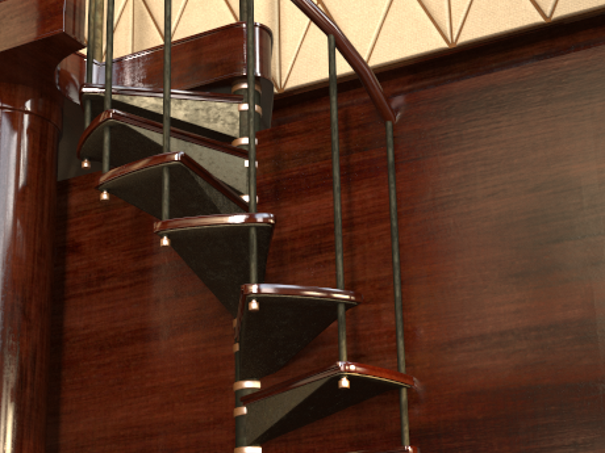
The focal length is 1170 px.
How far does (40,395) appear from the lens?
2984 mm

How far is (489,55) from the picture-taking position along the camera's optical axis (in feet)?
12.0

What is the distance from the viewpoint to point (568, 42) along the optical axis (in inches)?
139

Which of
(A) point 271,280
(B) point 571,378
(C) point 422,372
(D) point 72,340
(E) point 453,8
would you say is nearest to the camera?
(B) point 571,378

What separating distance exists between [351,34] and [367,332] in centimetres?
132

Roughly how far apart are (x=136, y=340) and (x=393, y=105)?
3.07 ft

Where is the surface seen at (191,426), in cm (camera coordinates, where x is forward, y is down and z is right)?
(298, 51, -29)

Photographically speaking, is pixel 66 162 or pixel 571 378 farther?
pixel 66 162

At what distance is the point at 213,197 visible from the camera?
2.86 meters

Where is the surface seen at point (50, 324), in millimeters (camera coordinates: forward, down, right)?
(3106, 264, -673)

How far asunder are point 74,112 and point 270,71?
1.92ft

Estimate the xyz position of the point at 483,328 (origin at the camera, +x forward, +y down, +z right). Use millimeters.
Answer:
(2689, 238, 418)

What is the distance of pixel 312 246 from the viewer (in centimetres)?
297

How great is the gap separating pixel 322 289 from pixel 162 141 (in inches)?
25.1

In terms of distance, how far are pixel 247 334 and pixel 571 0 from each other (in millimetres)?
1492

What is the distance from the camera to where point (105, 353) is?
3184 millimetres

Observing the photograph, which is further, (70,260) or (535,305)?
(70,260)

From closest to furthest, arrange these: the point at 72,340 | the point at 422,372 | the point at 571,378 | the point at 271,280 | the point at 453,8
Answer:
the point at 571,378
the point at 422,372
the point at 271,280
the point at 72,340
the point at 453,8

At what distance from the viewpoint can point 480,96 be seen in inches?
113

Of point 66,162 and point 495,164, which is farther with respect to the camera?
point 66,162

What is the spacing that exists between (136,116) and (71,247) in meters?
0.61

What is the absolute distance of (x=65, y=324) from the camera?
328cm

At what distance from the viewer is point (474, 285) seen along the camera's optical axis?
108 inches
